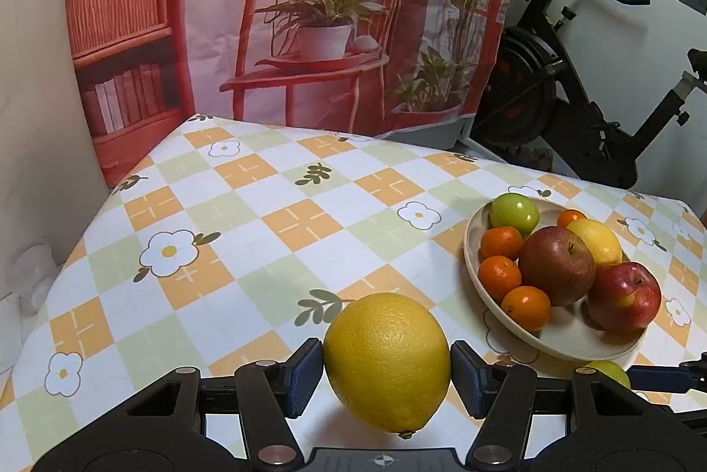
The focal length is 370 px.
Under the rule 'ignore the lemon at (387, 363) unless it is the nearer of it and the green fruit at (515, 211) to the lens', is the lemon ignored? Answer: no
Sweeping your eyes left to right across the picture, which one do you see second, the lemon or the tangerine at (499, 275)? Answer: the tangerine
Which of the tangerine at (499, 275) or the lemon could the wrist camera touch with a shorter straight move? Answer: the lemon
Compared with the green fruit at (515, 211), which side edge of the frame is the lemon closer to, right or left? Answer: left
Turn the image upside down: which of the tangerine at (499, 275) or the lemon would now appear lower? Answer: the tangerine
